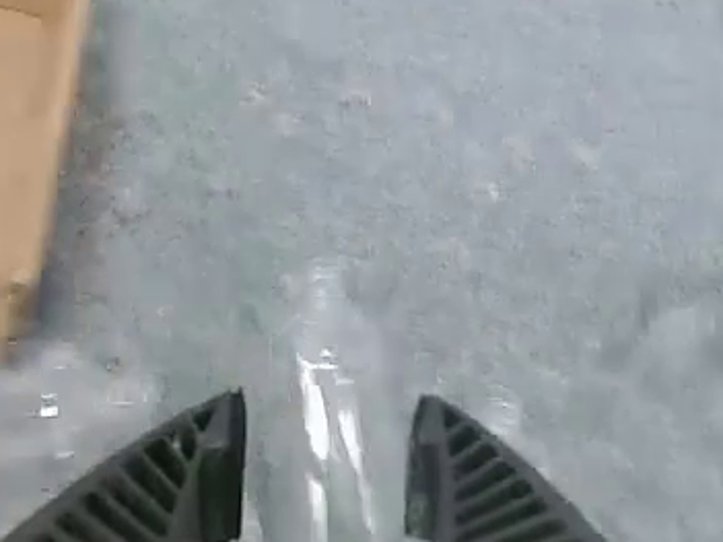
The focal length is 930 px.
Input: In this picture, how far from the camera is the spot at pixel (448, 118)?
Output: ~17.1 in.
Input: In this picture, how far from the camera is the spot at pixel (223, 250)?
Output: ~13.7 in.
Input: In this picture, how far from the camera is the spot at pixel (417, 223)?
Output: ~15.4 in.
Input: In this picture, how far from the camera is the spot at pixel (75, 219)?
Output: ~13.1 in.
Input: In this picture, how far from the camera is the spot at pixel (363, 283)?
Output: ~14.3 in.
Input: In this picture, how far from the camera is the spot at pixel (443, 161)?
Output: ~16.4 in.
